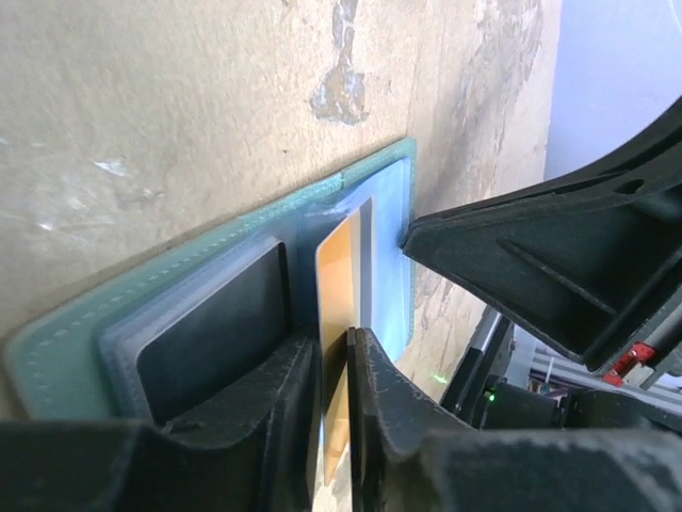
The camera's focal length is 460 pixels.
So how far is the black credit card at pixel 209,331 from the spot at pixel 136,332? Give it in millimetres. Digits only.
18
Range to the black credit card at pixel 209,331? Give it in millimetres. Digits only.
110
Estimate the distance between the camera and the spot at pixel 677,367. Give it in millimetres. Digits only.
152
